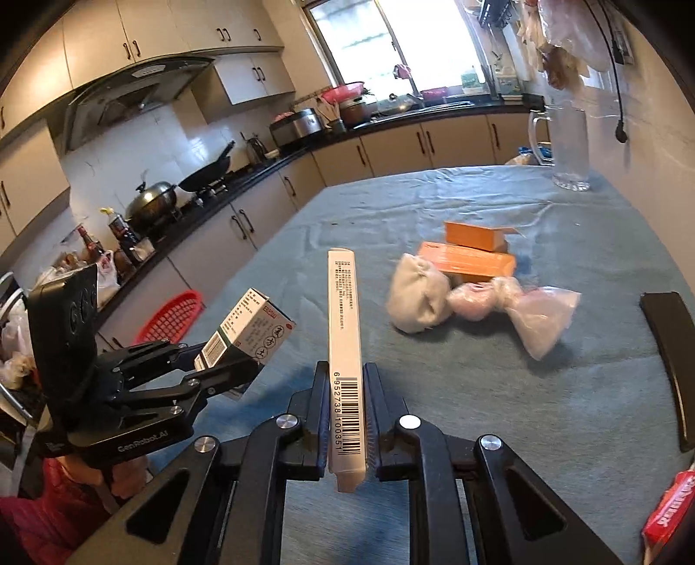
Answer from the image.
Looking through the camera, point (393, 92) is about 1474 mm away.
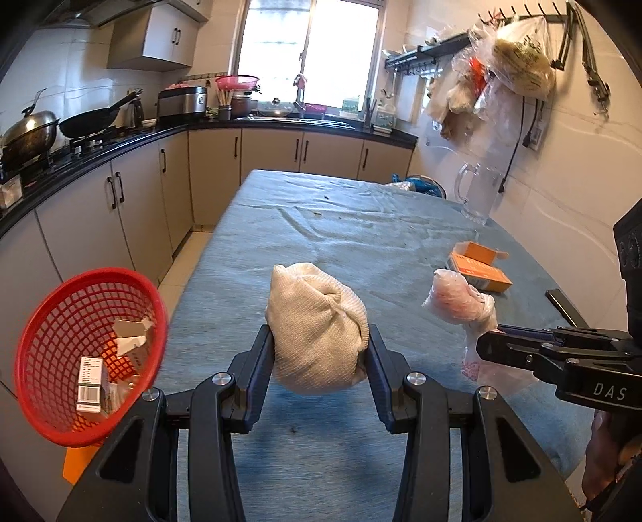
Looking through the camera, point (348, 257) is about 310 mm away.
